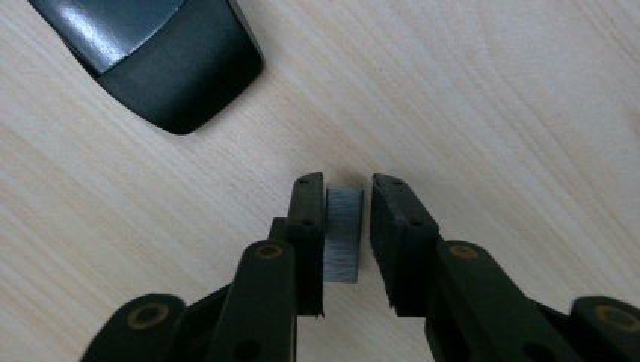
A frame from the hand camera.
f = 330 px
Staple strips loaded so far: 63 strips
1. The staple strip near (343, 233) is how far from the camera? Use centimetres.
Roughly 9.7 centimeters.
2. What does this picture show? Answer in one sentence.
A black two-fingered gripper is positioned around a small grey ridged block on a light wood-grain surface, with part of a shiny dark object at the upper left.
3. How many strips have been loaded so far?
63 strips
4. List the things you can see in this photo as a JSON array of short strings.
["black two-fingered gripper", "small grey ridged block", "shiny dark object with a rounded end", "light wood-grain surface"]
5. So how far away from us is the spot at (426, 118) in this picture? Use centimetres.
Roughly 11.1 centimeters.
